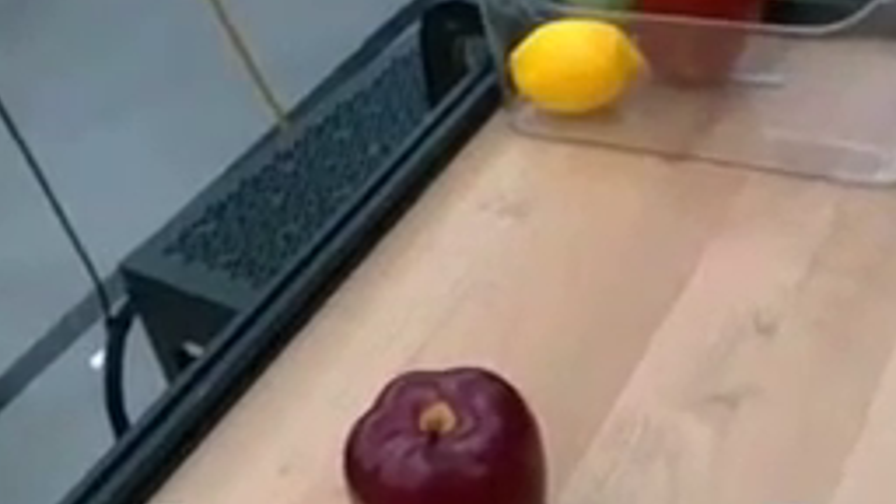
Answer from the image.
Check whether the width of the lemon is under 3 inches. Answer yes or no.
yes
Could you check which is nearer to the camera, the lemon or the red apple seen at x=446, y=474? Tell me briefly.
Looks like the red apple.
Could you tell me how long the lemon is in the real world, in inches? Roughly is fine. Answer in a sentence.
It's 3 inches long.
